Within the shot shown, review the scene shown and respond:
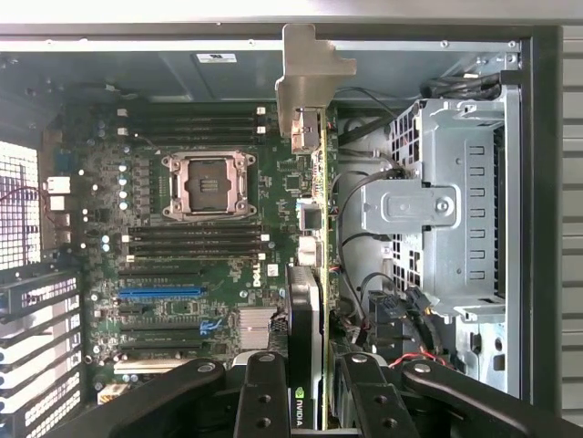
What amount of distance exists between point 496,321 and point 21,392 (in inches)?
15.48

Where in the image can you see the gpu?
[323,227]

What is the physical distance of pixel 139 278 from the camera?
392 millimetres

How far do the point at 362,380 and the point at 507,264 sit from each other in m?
0.217

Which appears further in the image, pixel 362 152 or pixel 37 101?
pixel 362 152

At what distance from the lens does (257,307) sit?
400mm

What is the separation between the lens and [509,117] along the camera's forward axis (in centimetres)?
25.7

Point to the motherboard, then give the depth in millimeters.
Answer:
(228, 264), 399 millimeters

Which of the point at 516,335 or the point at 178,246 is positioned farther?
the point at 178,246

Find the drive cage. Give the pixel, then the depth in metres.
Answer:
[446,201], 0.325 metres

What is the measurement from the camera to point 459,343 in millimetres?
324

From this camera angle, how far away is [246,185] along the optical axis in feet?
1.291

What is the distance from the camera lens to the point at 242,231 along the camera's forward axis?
15.57 inches

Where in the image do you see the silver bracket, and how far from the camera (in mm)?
(311, 74), 125 mm

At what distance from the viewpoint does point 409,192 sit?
0.323 meters

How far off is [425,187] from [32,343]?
37.9cm

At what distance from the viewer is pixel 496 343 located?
0.963ft

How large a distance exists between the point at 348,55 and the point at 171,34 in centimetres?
12.7

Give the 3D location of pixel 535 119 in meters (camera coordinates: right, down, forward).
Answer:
(0.176, -0.074, 0.255)

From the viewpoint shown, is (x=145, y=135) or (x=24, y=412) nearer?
(x=24, y=412)

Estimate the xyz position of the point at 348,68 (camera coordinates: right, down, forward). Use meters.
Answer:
(0.020, -0.054, 0.126)

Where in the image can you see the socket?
(209, 185)
